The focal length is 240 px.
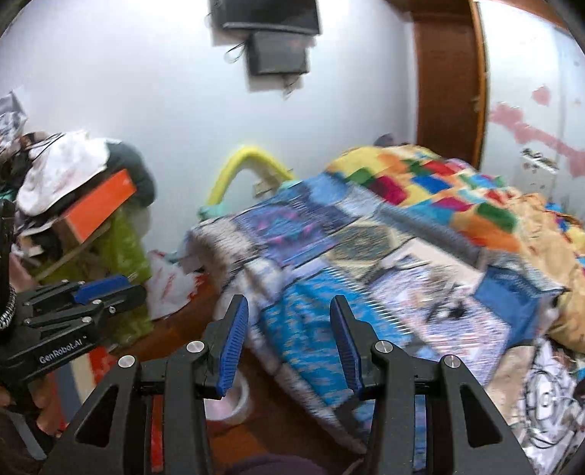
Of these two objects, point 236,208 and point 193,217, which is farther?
point 236,208

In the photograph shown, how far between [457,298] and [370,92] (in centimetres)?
208.2

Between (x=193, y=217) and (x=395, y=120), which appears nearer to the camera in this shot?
(x=193, y=217)

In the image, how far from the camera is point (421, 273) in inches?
18.60

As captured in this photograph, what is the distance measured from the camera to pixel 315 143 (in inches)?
64.84

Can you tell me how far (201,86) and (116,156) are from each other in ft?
2.058

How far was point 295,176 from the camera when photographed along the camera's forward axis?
1.652 metres

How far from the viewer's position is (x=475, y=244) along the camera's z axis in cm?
50.3

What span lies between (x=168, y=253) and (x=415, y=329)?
48.67 inches

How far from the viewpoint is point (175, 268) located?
98.8 centimetres

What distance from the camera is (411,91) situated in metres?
2.230

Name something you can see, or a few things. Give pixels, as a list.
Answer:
- white round container (240,400)

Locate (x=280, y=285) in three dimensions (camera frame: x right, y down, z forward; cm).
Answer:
(-2.7, 10.3, 50.1)

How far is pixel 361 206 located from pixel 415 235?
241 mm

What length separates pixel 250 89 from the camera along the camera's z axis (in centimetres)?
115.2

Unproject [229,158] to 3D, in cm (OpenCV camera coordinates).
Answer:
(-35.6, -45.6, 127.0)

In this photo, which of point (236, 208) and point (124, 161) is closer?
point (124, 161)

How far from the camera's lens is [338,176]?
3.051 feet
